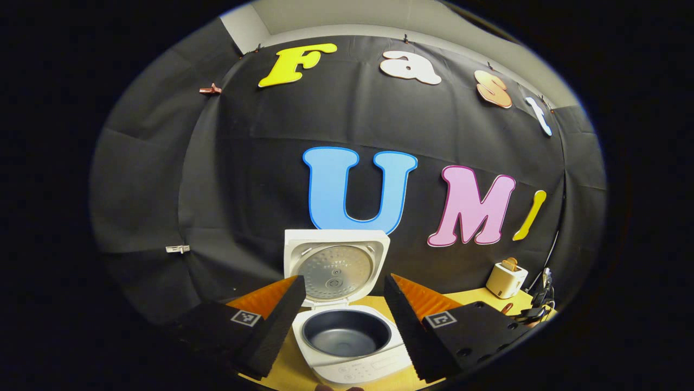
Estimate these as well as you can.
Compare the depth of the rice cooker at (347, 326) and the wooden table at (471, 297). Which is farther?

the wooden table

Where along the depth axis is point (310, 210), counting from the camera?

50.7 centimeters

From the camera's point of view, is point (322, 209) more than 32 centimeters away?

yes

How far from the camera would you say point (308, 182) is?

49.8 centimeters

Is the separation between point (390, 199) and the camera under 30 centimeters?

no

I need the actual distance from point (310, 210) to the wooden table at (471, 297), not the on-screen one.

84.2 centimeters

